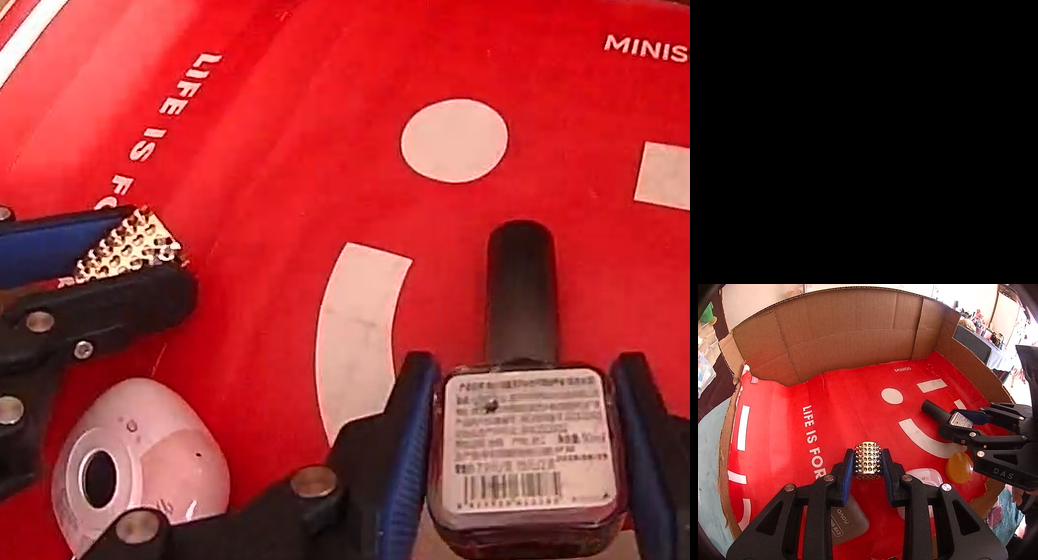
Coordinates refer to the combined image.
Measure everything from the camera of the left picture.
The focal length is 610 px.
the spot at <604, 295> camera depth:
14 cm
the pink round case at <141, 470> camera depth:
13 cm
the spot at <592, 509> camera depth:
9 cm
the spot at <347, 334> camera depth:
15 cm
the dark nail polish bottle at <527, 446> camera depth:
10 cm
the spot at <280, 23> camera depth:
22 cm
